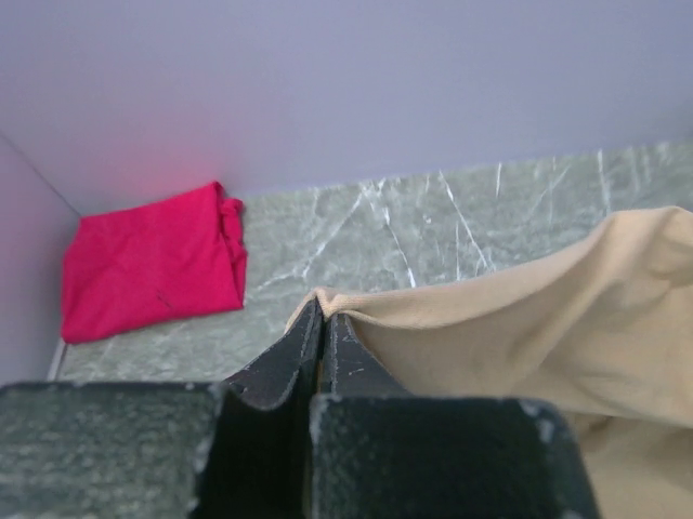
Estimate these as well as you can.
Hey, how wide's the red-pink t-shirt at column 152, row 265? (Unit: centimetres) 25.2
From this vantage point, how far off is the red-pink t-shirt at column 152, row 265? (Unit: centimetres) 58.0
